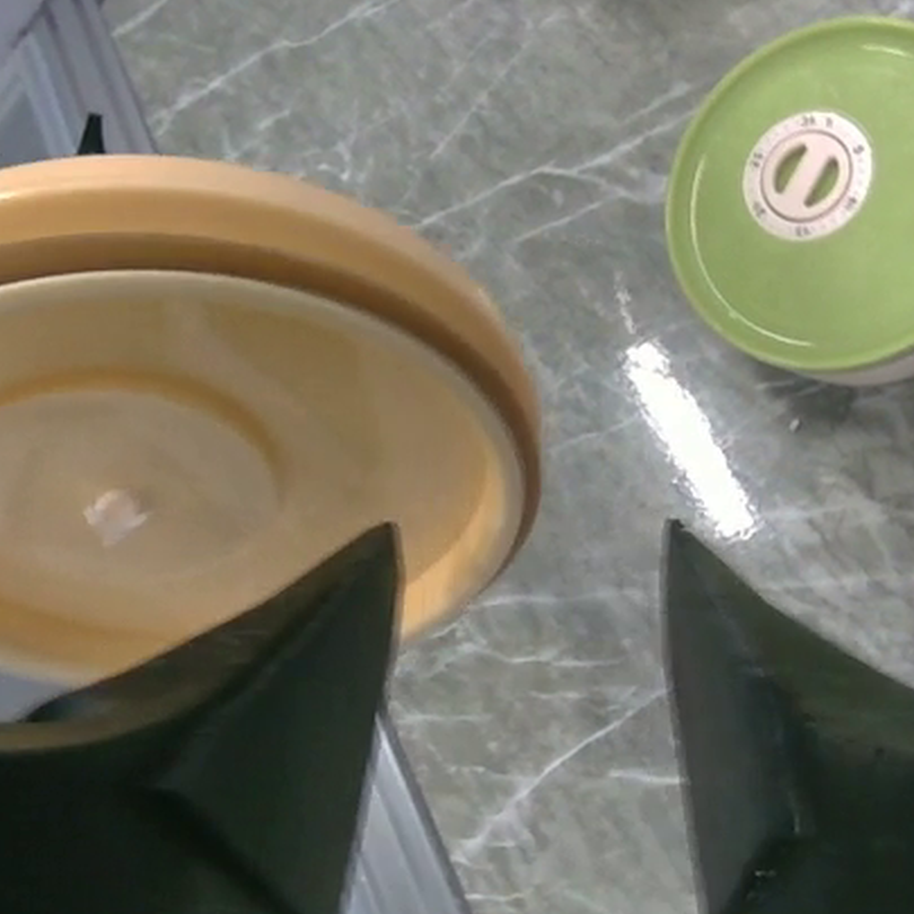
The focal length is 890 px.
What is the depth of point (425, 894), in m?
0.439
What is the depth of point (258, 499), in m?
0.153
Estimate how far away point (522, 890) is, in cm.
41.3
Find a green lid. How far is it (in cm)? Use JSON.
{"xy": [845, 192], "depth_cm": 28.9}
